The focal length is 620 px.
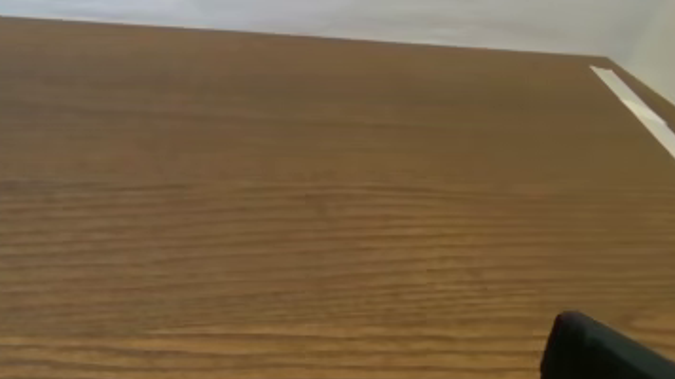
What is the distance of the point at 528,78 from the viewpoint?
0.678 meters

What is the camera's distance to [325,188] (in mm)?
438

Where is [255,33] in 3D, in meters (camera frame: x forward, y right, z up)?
(0.628, -0.085, 0.161)

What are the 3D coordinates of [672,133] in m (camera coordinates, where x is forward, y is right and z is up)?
(0.636, 0.311, 0.054)

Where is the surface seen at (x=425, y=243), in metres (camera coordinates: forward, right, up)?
(0.415, 0.055, -0.034)

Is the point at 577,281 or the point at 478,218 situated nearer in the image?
the point at 577,281

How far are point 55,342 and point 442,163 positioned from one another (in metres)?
0.316

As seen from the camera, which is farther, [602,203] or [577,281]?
[602,203]

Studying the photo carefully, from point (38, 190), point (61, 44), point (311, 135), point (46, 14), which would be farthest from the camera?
point (46, 14)

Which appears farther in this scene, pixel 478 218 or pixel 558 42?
pixel 558 42

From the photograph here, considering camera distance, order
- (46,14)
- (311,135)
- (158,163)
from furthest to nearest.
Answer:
(46,14) → (311,135) → (158,163)

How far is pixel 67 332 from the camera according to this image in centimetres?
29.2

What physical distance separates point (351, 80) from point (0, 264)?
1.195 feet

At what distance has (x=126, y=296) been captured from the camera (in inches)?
12.57

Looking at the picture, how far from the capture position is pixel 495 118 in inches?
22.95

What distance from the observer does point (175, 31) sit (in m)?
0.592

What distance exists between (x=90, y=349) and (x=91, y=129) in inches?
7.70

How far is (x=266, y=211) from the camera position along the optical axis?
403 mm

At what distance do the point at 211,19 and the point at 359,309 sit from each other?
0.374 m

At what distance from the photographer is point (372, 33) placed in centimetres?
67.0

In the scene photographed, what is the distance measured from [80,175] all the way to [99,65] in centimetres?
16.1

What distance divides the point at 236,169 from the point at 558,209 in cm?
23.8

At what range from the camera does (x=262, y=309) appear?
336 millimetres
